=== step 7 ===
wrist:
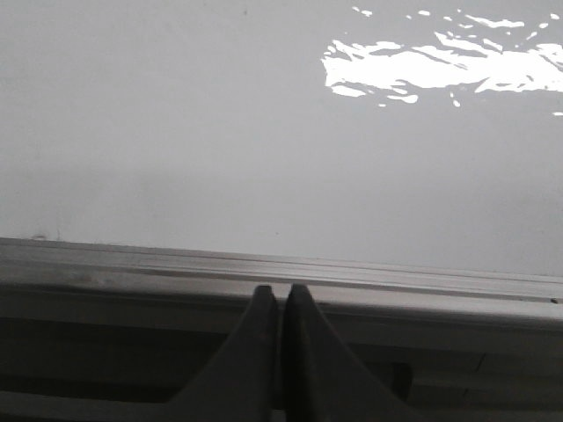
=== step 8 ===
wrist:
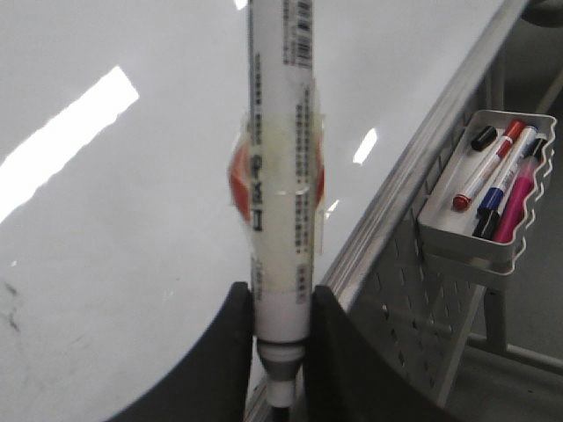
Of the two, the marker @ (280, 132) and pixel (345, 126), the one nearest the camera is the marker @ (280, 132).
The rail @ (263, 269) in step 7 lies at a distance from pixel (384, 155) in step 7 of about 7cm.
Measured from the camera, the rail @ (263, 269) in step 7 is 19cm away.
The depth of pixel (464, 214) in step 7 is 19cm.
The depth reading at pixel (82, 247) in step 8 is 18cm.
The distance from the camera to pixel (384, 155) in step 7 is 19cm.
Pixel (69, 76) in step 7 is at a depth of 20cm.
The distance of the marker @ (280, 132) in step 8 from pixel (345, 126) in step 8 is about 17cm.
